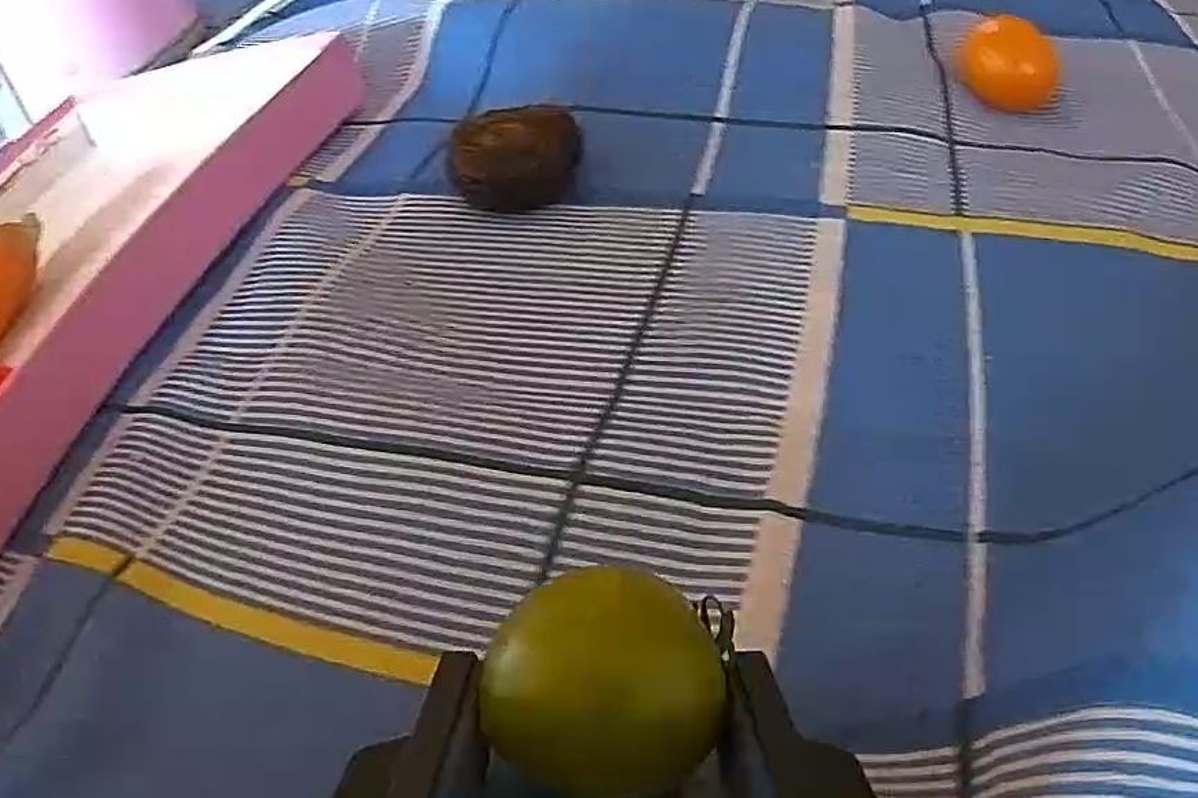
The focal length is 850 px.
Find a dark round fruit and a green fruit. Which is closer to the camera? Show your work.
Dark round fruit: at (516, 160), depth ≈ 23.4 cm
Green fruit: at (600, 677), depth ≈ 10.3 cm
Comparison: 10.3 < 23.4
Closer to the camera: green fruit
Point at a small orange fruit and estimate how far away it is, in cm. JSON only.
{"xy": [1005, 61], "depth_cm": 23.9}
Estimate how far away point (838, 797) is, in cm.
8.6
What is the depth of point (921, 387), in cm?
17.5
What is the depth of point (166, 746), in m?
0.140
